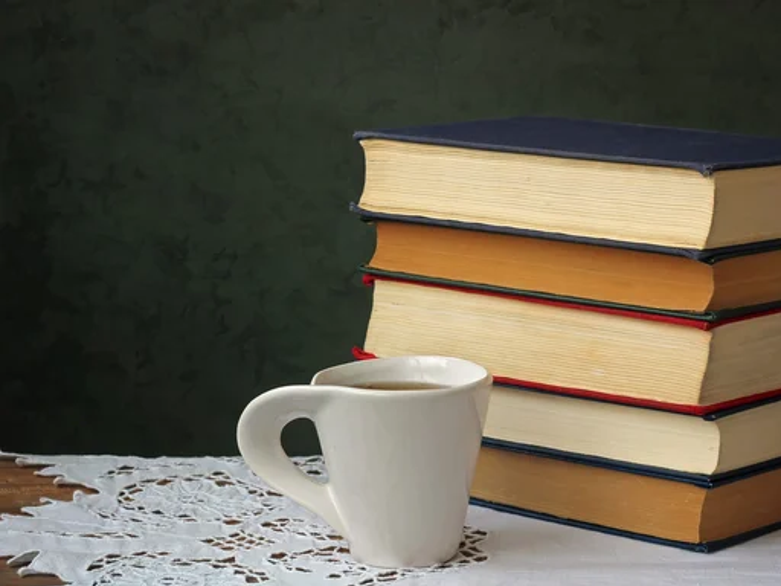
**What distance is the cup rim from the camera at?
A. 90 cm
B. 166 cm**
A

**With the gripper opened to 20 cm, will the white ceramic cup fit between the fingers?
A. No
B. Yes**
B

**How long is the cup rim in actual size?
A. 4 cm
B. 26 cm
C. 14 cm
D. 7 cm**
D

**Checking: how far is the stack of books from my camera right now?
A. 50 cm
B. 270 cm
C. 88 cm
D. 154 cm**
C

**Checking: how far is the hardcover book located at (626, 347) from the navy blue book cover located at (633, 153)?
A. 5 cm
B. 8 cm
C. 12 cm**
B

